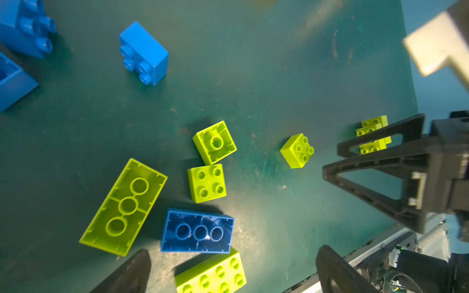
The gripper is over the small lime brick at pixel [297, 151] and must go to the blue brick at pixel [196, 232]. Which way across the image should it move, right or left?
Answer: Left.
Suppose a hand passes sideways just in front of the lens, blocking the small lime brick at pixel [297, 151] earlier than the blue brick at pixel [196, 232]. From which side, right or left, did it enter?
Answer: Right.
